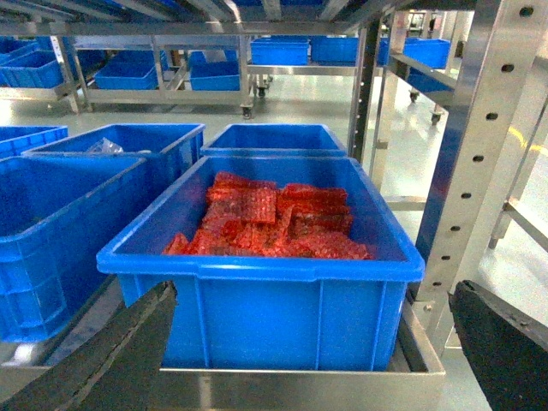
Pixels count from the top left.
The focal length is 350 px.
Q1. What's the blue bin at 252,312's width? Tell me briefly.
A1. The blue bin at 252,312: about 13.2 inches.

